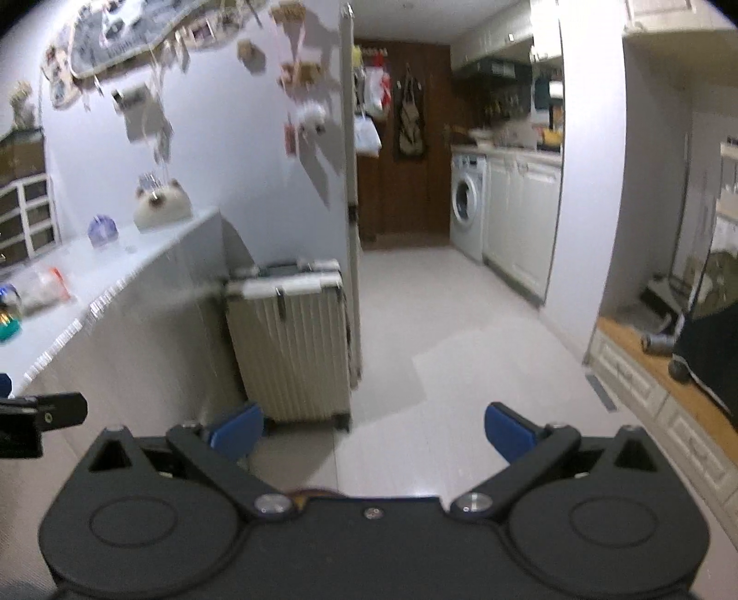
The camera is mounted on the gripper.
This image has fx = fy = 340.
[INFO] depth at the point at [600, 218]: 1.20 m
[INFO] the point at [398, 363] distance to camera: 1.51 m
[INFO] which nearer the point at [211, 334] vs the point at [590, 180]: the point at [211, 334]
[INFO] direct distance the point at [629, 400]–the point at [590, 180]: 0.96 m
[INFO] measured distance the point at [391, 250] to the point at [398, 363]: 1.64 m
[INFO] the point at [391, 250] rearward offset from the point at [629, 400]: 1.82 m
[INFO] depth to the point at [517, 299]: 2.05 m
